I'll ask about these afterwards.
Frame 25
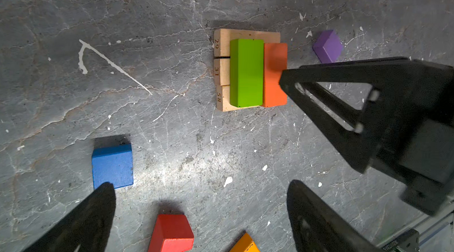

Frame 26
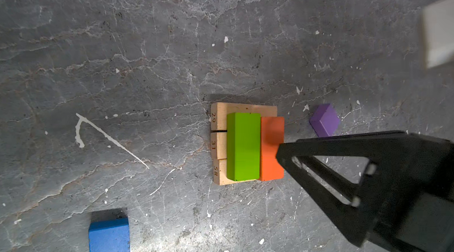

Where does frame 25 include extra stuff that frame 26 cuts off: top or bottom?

bottom

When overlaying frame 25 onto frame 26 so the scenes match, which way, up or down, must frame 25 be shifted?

down

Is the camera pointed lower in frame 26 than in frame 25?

no

